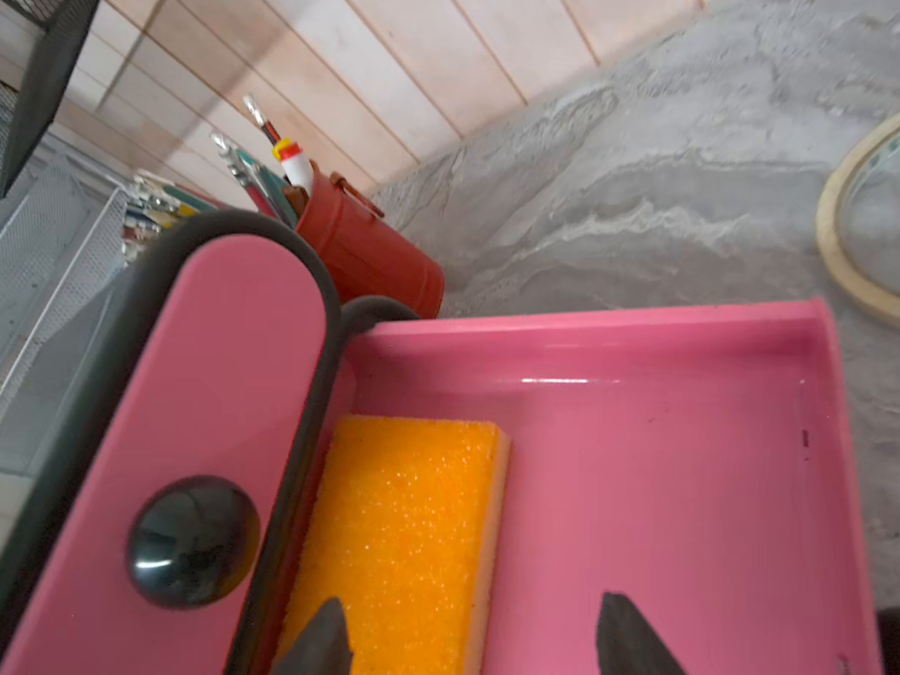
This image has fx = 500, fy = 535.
If the photo were a map with north at the top, would the red pen cup at (364, 249) be north of the orange sponge at (405, 535)?

yes

After applying np.flipud to the image, which would appear lower, the red pen cup at (364, 249) or the orange sponge at (405, 535)?

the red pen cup

